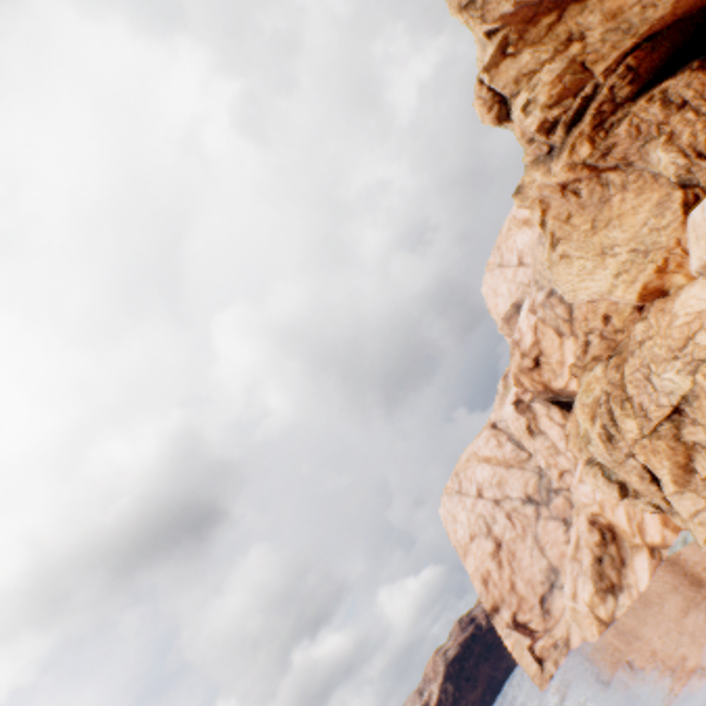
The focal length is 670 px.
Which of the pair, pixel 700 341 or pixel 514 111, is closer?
pixel 514 111

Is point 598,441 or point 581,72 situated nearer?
point 581,72

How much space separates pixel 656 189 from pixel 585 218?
24.9 feet

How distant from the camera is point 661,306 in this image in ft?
201

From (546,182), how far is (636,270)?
1083 centimetres

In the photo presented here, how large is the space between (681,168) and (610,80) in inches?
349

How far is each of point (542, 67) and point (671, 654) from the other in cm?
4170

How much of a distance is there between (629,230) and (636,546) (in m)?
35.4

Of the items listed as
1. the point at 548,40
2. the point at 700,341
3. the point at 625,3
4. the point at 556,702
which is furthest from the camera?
the point at 556,702

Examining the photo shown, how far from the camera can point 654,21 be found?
4256cm

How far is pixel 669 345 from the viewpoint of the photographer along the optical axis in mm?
58617

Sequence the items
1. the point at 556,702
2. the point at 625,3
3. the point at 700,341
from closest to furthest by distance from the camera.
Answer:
the point at 625,3 < the point at 700,341 < the point at 556,702

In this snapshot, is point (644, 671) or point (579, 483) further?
point (579, 483)

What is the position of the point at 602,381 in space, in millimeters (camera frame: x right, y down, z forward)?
(23722, 2826, 66573)

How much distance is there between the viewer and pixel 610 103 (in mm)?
48225

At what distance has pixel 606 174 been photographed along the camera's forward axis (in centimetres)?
5525

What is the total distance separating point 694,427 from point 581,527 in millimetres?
26738

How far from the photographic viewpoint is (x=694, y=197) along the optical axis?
5192cm

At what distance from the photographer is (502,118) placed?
5362 cm

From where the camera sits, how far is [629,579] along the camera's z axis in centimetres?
7389

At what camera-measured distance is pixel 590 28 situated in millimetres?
43619

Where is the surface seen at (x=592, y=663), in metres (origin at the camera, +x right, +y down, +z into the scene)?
(25.02, 32.97, 72.44)

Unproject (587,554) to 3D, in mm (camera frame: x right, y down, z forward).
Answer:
(26368, 23041, 77998)
